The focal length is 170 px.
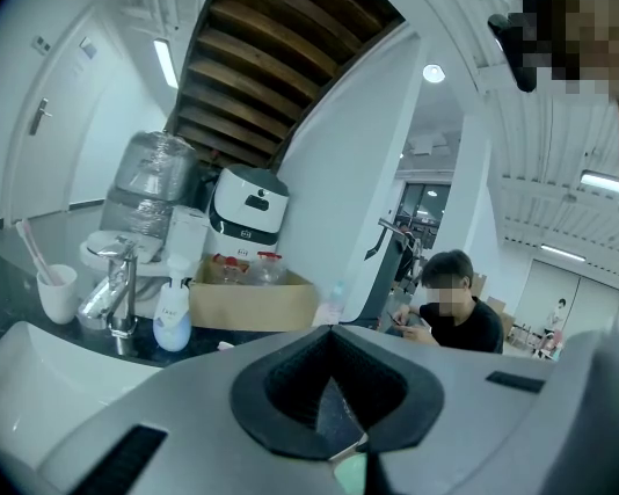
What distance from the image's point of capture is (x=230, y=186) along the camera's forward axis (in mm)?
1115

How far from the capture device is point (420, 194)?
17.586ft

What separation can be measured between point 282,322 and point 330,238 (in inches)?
19.44

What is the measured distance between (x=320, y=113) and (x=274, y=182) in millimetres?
1131

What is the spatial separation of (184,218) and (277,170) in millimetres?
1803

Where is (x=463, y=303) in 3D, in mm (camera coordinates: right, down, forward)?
(632, 243, 557)

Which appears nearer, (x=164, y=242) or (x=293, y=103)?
(x=164, y=242)

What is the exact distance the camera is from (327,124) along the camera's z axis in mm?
1385

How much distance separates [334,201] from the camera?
0.996m

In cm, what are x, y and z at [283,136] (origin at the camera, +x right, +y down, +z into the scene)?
(-30.5, -121.0, 170.7)

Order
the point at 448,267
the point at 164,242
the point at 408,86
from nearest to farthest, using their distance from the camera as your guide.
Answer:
1. the point at 448,267
2. the point at 408,86
3. the point at 164,242

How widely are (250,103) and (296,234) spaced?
1451 millimetres

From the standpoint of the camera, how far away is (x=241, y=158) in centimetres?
198.1

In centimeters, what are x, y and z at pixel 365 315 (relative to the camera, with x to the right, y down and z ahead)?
(43.9, 55.2, 130.4)

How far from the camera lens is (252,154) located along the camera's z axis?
2015mm

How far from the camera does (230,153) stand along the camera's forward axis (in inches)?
74.98

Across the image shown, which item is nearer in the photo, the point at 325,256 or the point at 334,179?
the point at 325,256

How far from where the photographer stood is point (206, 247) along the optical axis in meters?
1.091

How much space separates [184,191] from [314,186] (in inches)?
37.92

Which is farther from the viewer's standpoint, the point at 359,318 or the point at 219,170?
the point at 219,170

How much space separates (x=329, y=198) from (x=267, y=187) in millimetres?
467

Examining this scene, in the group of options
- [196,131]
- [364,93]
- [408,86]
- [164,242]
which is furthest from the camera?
[196,131]

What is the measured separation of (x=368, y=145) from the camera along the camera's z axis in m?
0.849
